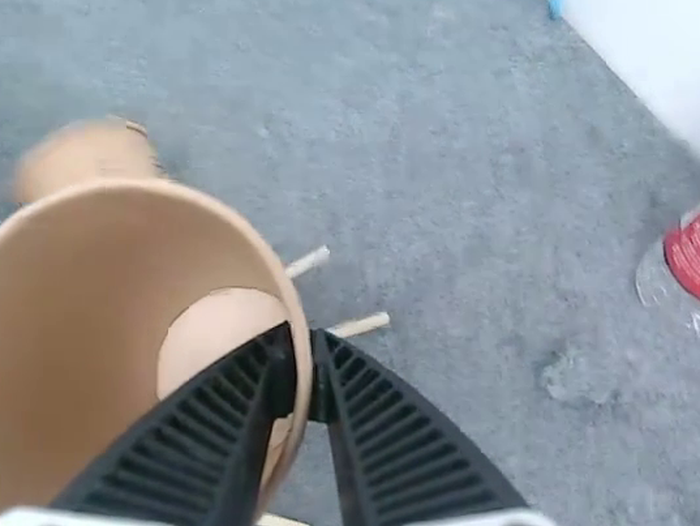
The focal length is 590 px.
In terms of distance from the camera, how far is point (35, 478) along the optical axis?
0.456 ft

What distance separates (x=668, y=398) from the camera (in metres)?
0.325

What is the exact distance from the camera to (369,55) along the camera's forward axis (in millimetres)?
434

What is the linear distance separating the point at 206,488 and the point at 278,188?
28.2 cm

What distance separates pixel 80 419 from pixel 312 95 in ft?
0.962

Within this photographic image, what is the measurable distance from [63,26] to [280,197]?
212mm

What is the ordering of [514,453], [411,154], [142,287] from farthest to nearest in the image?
[411,154]
[514,453]
[142,287]

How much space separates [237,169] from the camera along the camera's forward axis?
360 millimetres

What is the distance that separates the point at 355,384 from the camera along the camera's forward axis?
11.4cm

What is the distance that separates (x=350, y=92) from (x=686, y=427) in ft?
0.932

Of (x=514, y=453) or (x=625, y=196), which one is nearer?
(x=514, y=453)

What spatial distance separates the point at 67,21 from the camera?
0.411 meters

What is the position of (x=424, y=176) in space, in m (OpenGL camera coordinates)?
(0.048, 0.055, -0.379)

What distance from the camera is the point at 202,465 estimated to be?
0.091 meters

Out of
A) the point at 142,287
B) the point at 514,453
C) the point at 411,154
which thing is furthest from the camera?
the point at 411,154

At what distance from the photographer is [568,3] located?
0.496 metres

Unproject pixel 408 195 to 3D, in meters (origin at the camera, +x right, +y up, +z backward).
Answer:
(0.037, 0.042, -0.369)

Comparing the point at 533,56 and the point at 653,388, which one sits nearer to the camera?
the point at 653,388

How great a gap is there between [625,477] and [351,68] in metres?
0.305

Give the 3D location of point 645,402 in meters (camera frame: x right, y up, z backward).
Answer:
(0.156, -0.073, -0.322)

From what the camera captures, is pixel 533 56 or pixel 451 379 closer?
pixel 451 379

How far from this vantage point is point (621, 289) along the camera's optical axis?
14.06 inches

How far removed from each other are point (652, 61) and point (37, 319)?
1.520 ft
